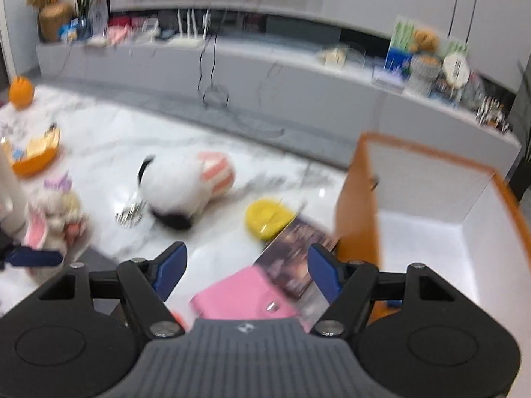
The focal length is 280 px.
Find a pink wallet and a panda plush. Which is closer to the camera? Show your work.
Pink wallet: pixel (243, 296), depth ≈ 24.9 cm
Panda plush: pixel (176, 186), depth ≈ 30.2 cm
Depths: 24.9 < 30.2
Closer: pink wallet
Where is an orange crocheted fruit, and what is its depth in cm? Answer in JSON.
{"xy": [20, 89], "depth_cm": 53.6}
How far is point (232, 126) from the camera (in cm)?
130.8
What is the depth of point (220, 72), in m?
1.32
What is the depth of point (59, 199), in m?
0.25
